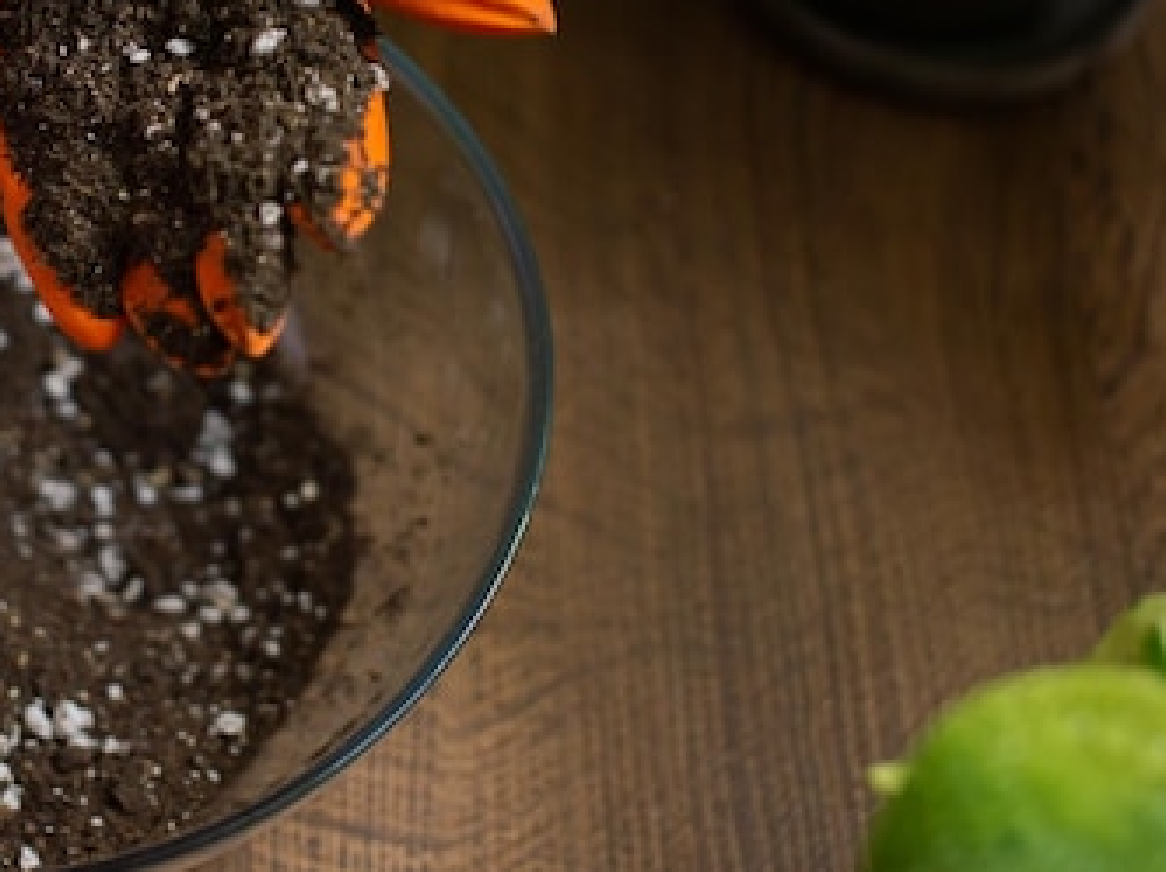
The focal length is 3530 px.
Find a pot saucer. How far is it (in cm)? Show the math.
Position in the image: (985, 57)
Edges: (772, 26), (1143, 12)
Size in the image = sqrt((1143 - 772)**2 + (26 - 12)**2) = 371 px
Real size ~ 10.2 cm
Distance = focal length * real size / size in the image = 3530 * 10.2 / 371 = 97.1 cm
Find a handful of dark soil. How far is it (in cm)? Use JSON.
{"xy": [183, 113], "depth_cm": 76.6}
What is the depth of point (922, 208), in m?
0.950
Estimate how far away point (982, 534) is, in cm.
88.9
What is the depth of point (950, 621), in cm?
87.4
